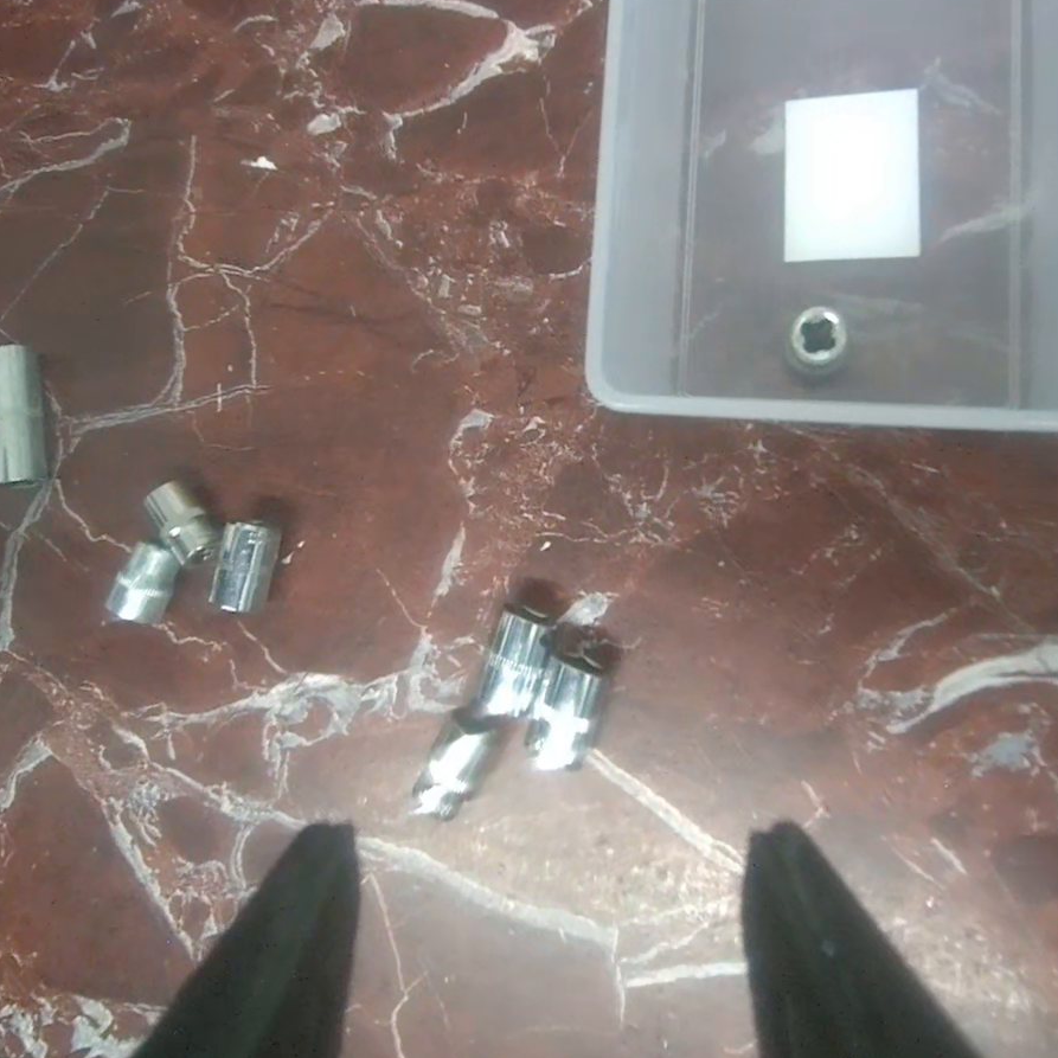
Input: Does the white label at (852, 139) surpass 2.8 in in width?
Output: No
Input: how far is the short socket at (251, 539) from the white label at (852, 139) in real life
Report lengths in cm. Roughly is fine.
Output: roughly 21 cm
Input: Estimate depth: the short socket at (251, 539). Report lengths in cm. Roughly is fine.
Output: Around 25 cm.
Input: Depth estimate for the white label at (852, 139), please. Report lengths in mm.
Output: Approximately 229 mm.
